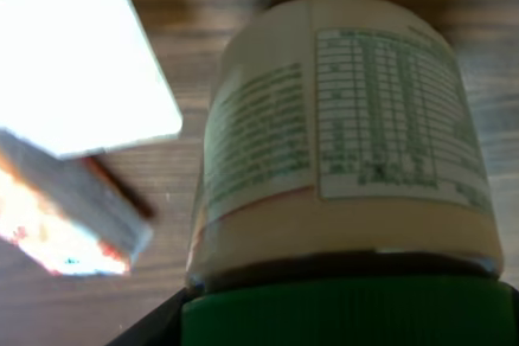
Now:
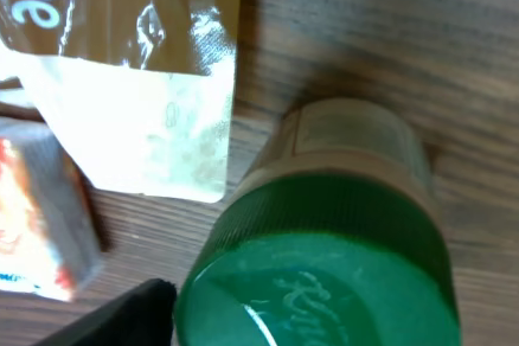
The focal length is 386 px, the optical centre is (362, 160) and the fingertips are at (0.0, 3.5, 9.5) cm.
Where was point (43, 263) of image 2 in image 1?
[81, 242]
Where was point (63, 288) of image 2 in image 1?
[115, 260]
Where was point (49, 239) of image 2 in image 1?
[71, 218]
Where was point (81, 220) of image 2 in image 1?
[104, 193]
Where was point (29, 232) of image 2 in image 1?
[46, 216]
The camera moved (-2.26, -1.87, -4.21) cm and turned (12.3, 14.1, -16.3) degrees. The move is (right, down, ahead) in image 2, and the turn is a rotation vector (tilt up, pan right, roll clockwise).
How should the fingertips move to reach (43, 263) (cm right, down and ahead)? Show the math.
In image 1: (81, 242)
Lens distortion: small
Without the rotation = (81, 242) rotated by (-12.3, -14.1, 16.3) degrees = (-156, 239)
Disparity in x = -156 - 43 = -199 px
Pixels from centre = -156 - 362 = -518 px
Depth = (focal length × move right - pixels from centre × move ahead) / disparity = (386 × (-2.26) - (-518) × (-4.21)) / (-199) = (-872.36 - 2180.78) / (-199) = -3053.14 / (-199) = 15.3 cm
Right of the camera ≈ -12.8 cm
Down from the camera ≈ 4.1 cm
Offset = (right, down, depth) - fingertips = (-12.8, 4.1, 15.3) - (0.0, 3.5, 9.5) = (-12.8, 0.6, 5.8) cm
Between the fingers? no
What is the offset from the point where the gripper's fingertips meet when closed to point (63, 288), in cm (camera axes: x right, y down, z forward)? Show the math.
In image 1: (115, 260)
Lens distortion: small
Without the rotation = (115, 260) rotated by (-12.3, -14.1, 16.3) degrees = (-115, 275)
Disparity in x = -115 - 63 = -178 px
Pixels from centre = -115 - 362 = -477 px
Depth = (focal length × move right - pixels from centre × move ahead) / disparity = (386 × (-2.26) - (-477) × (-4.21)) / (-178) = (-872.36 - 2008.17) / (-178) = -2880.53 / (-178) = 16.2 cm
Right of the camera ≈ -12.7 cm
Down from the camera ≈ 5.4 cm
Offset = (right, down, depth) - fingertips = (-12.7, 5.4, 16.2) - (0.0, 3.5, 9.5) = (-12.7, 1.9, 6.7) cm
Between the fingers? no
